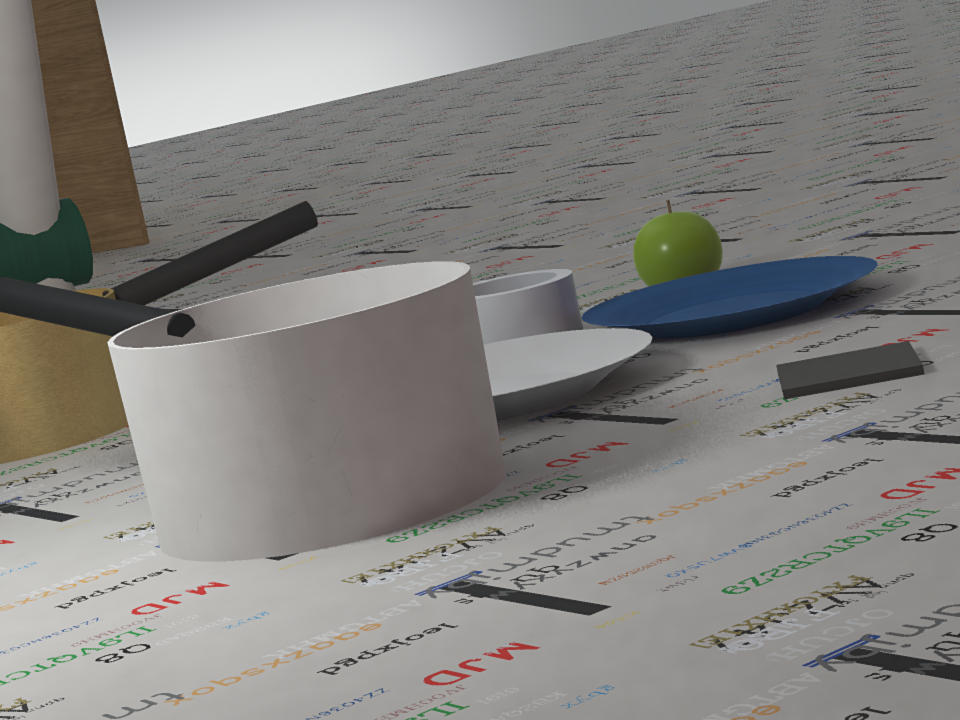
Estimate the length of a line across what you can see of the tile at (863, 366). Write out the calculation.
True span ~ 8.0 cm
Opposite edges: (780, 382), (918, 357)
Apparent span = sqrt((918 - 780)**2 + (382 - 357)**2) = 140 px
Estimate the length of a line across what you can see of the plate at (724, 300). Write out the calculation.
True span ~ 18.7 cm
Opposite edges: (594, 323), (863, 276)
Apparent span = sqrt((863 - 594)**2 + (323 - 276)**2) = 273 px
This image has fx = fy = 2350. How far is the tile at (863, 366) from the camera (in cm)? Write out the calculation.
Depth = focal length * true span / apparent span = 2350 * 8.0 / 140 = 134.3 cm
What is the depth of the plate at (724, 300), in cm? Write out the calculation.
Depth = focal length * true span / apparent span = 2350 * 18.7 / 273 = 161.0 cm
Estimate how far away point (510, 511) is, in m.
1.197
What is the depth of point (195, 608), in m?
1.128
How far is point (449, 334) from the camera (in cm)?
122.5
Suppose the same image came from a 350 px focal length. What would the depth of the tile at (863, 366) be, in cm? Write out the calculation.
Depth = focal length * true span / apparent span = 350 * 8.0 / 140 = 20.0 cm
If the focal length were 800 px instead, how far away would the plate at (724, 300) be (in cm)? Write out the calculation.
Depth = focal length * true span / apparent span = 800 * 18.7 / 273 = 54.8 cm
